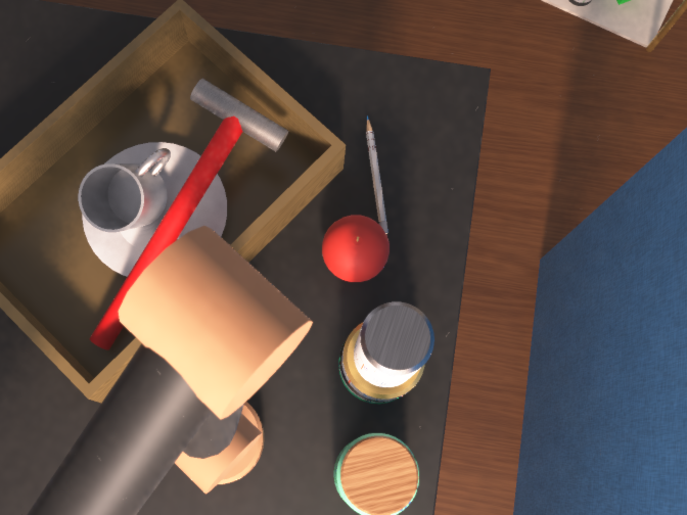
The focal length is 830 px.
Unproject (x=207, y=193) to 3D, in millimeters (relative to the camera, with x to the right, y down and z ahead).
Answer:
(-157, -74, 950)

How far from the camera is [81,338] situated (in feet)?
3.00

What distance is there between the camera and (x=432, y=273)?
3.122ft

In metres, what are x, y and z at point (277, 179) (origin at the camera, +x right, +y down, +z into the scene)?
(-0.077, -0.091, 0.969)

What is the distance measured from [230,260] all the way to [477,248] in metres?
1.41

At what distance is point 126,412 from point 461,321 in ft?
4.48

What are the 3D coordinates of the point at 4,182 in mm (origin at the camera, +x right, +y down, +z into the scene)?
(-376, -83, 906)

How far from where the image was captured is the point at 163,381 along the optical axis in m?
0.44

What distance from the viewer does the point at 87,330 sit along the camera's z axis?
3.008ft

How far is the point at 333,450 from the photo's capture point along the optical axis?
0.90 meters

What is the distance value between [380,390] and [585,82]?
1.30 m

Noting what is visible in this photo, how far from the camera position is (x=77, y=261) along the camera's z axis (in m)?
0.94

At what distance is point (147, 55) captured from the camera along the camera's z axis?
95.5cm

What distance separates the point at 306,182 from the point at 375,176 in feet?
0.36

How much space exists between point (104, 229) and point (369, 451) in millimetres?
357

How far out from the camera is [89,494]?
1.547 feet

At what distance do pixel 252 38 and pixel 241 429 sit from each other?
50.9 centimetres

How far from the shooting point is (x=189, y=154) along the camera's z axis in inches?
37.71
